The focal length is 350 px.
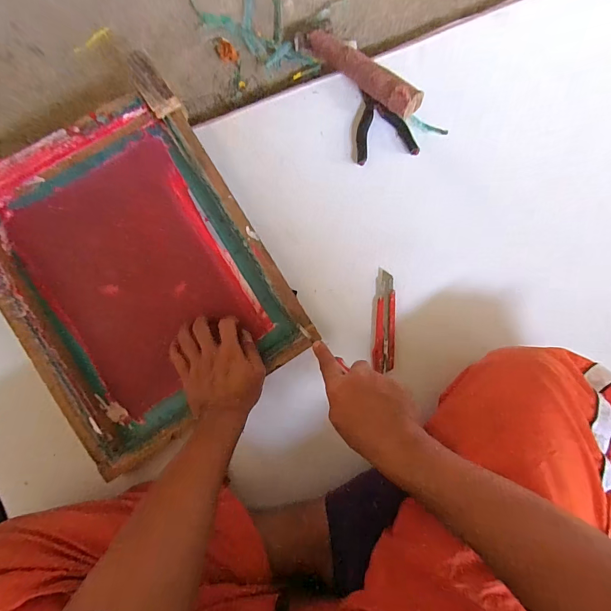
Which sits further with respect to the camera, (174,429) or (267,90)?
(267,90)

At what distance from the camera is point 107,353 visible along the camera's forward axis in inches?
20.98

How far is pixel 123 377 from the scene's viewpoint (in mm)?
534

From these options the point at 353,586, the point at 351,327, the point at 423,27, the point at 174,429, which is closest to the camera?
the point at 353,586

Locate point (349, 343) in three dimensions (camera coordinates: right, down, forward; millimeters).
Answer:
(68, 59, 544)

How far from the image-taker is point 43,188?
52.5cm

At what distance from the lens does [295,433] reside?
52.6cm

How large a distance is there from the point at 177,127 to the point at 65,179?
19.6cm

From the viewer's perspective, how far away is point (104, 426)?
1.615 ft

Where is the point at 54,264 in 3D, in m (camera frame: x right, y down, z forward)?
(-0.383, -0.062, 0.532)

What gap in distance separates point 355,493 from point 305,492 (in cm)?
7.2

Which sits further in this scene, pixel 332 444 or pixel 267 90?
pixel 267 90

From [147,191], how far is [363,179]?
13.56 inches

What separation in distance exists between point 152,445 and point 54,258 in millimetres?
320

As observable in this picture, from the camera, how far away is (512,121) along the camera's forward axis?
1.908 ft

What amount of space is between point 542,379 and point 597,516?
0.484 feet

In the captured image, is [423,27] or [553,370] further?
[423,27]

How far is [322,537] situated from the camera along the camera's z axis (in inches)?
18.54

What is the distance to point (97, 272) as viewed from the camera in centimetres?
54.7

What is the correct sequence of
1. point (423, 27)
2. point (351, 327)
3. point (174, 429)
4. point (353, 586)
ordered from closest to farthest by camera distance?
point (353, 586) → point (174, 429) → point (351, 327) → point (423, 27)

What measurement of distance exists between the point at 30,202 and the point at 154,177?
0.18 m

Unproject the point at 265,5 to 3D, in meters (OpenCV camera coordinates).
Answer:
(-0.069, -0.517, 0.603)

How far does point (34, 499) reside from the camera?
50.3 cm
